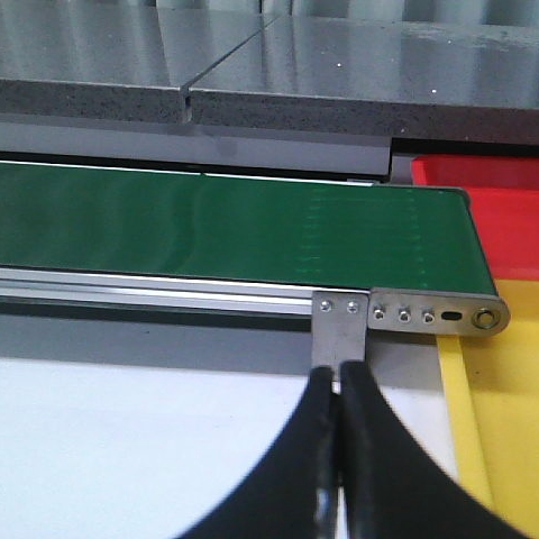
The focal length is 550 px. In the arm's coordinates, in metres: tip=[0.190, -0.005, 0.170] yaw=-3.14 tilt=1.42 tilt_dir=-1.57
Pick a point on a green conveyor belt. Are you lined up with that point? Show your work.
Green conveyor belt: at (225, 230)
Spot straight below the gripper: below the picture
Error right in the picture ≈ -0.079 m
Error up in the picture ≈ 0.252 m
Picture right, in the arm's axes = (cos(yaw), sin(yaw)) = (cos(-3.14), sin(-3.14)) = (-1.000, -0.002)
Picture up, in the arm's axes = (-sin(yaw), cos(yaw)) = (0.002, -1.000)
Move = error right · picture right + error up · picture up = -0.079 · (-1.000, -0.002) + 0.252 · (0.002, -1.000) = (0.080, -0.252) m
Goal = tip + move = (0.190, -0.005) + (0.080, -0.252) = (0.270, -0.257) m
Length of the move = √(0.080² + (-0.252)²) = 0.264 m
Lined up (within 0.02 m)? 0.264 ≥ 0.02, so no
